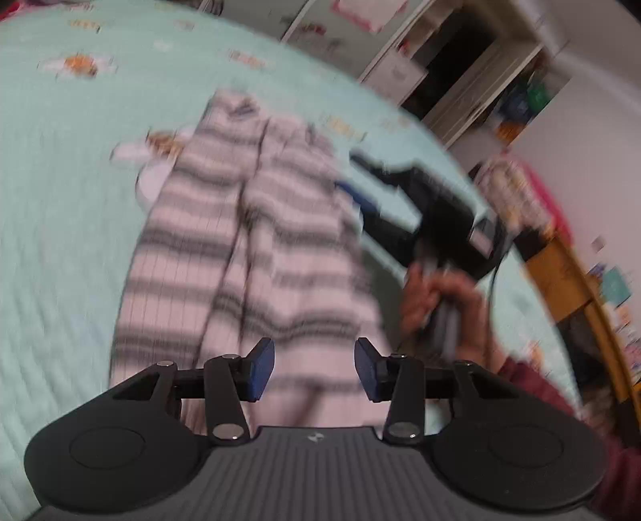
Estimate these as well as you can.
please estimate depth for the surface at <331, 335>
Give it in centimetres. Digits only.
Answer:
19.5
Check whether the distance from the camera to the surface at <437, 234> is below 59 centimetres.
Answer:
Yes.
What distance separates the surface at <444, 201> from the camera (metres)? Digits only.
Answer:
0.261
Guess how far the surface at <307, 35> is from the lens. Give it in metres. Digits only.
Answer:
1.705
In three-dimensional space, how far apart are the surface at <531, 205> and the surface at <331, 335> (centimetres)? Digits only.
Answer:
173.5
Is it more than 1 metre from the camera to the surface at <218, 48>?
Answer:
No.
